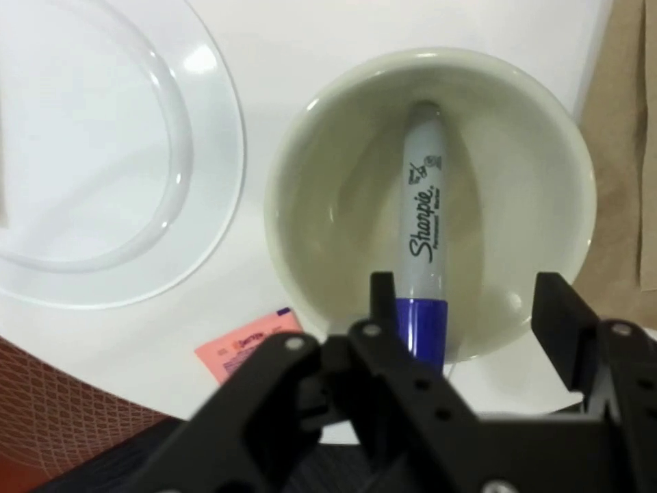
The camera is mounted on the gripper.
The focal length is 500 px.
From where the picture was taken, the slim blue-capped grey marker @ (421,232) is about 8.6 inches away.
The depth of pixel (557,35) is 8.8 inches.
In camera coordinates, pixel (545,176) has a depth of 8.0 inches.
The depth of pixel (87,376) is 12.4 inches.
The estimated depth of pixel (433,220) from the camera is 8.6 inches.
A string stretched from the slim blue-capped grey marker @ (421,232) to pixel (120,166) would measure 6.0 inches.
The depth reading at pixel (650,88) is 8.9 inches.
